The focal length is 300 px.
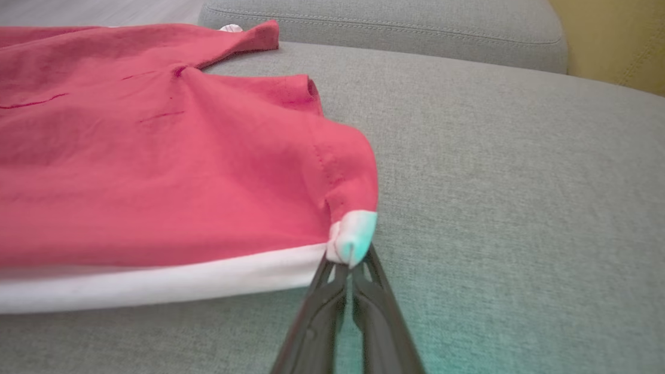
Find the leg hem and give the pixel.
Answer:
(351, 236)

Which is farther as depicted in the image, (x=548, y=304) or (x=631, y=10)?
(x=631, y=10)

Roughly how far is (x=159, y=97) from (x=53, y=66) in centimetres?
9.9

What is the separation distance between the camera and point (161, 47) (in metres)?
0.242

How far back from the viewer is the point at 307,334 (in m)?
0.064

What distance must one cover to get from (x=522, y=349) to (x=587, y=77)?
0.464 metres

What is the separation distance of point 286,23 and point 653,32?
44.6cm

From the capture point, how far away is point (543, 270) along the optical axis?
0.407ft

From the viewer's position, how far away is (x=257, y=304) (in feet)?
0.370

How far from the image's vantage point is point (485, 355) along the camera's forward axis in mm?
101

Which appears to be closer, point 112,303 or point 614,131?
point 112,303

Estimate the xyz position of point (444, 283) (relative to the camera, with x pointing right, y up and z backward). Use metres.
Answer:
(0.048, -0.041, -0.119)

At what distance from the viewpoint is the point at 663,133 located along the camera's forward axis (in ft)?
0.684

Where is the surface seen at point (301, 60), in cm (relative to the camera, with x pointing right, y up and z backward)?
(-2.5, 10.1, -25.2)

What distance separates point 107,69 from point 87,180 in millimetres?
111

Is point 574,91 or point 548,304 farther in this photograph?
point 574,91

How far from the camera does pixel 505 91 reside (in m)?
0.232

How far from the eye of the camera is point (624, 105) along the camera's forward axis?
237 millimetres
